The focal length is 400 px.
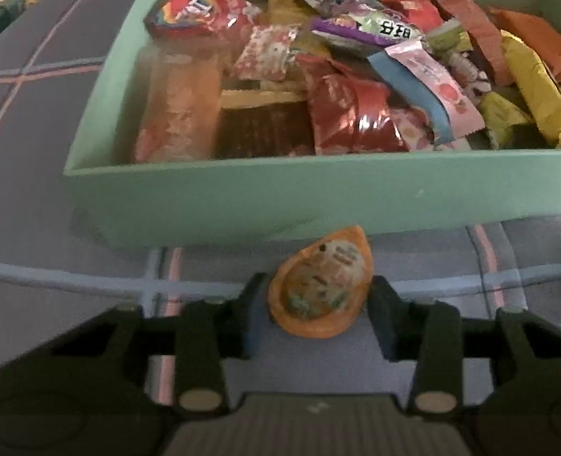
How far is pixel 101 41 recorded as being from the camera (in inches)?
11.17

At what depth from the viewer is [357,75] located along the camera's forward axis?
216mm

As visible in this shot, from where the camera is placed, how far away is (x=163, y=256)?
183 mm

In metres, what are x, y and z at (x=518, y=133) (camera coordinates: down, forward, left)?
(-0.053, 0.202, -0.141)

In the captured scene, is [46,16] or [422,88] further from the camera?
[46,16]

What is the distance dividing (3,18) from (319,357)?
0.640 m

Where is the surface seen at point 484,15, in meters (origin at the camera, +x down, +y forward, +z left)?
(-0.185, 0.283, -0.179)

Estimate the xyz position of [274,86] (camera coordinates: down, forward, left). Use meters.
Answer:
(-0.079, 0.216, 0.004)

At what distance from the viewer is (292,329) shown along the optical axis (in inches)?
5.68

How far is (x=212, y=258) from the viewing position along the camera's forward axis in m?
0.183

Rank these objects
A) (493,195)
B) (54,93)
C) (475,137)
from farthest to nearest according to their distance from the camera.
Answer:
(54,93) → (475,137) → (493,195)

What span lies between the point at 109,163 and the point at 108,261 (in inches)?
1.85

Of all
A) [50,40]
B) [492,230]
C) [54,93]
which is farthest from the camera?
[50,40]

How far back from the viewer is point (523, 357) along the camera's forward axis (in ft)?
0.225

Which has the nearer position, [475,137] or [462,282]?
[462,282]

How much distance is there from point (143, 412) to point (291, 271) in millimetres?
96

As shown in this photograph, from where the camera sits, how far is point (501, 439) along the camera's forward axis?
4.8 centimetres

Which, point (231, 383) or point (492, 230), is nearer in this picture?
point (231, 383)

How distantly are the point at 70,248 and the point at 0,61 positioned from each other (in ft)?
0.786

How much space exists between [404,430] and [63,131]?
25.3 centimetres

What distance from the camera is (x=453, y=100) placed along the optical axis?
204mm

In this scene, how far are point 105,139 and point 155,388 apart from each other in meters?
0.114

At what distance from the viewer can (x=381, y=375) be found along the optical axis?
0.156 m
